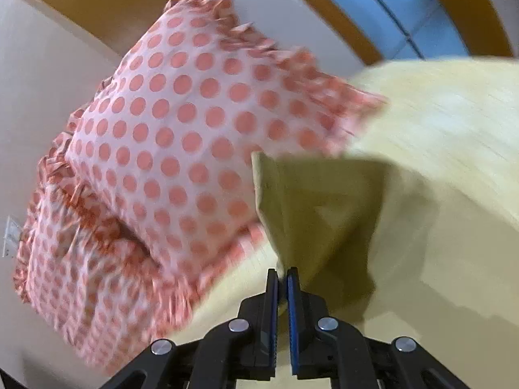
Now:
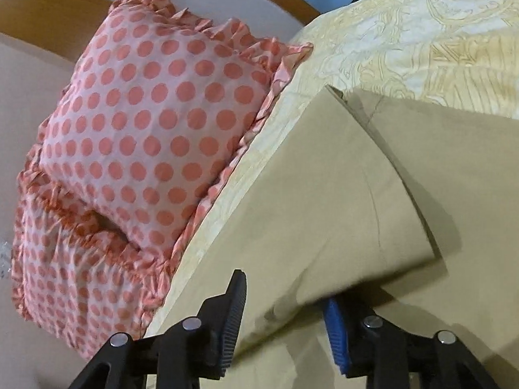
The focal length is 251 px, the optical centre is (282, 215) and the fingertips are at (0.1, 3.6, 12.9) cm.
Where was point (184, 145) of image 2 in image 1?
[234, 181]
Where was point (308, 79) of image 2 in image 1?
[382, 142]
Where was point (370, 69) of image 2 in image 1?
[458, 159]
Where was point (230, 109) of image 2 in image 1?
[291, 151]
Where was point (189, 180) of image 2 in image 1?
[232, 217]
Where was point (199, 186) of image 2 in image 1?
[242, 225]
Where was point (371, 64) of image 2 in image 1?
[458, 153]
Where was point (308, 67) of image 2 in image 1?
[382, 127]
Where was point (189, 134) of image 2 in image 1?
[241, 170]
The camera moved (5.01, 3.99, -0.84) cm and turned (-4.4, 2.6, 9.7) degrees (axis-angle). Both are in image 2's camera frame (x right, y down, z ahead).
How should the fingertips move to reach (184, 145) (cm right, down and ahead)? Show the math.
Match in image 1: (234, 181)
Lens distortion: too large to triangulate
Depth by eye ≈ 31.9 cm
Right of the camera ≈ -13.5 cm
Down from the camera ≈ -9.7 cm
Offset = (right, down, depth) − fingertips = (-13.5, -9.7, 31.9) − (0.1, 3.6, 12.9) = (-13.6, -13.3, 19.0) cm
Between the fingers? no
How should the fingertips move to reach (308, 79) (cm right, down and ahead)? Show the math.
Match in image 1: (382, 142)
Lens distortion: too large to triangulate
Depth by eye ≈ 25.2 cm
Right of the camera ≈ 3.0 cm
Down from the camera ≈ -15.3 cm
Offset = (right, down, depth) − fingertips = (3.0, -15.3, 25.2) − (0.1, 3.6, 12.9) = (2.9, -18.9, 12.3) cm
Between the fingers? no
